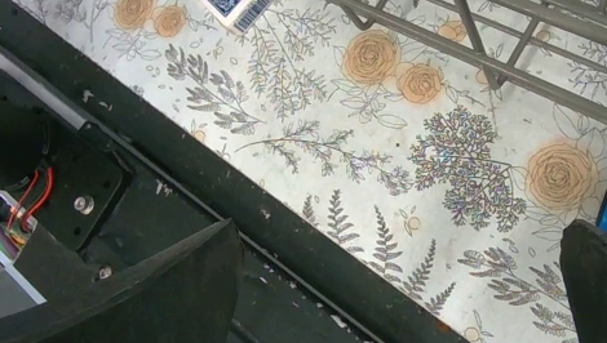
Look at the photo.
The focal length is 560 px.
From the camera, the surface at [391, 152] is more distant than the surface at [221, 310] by 8.4 in.
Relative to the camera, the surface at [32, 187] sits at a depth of 18.3 in.
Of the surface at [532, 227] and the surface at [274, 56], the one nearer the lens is the surface at [532, 227].
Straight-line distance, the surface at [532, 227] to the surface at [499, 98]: 3.2 in.
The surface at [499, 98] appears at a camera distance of 12.9 in.
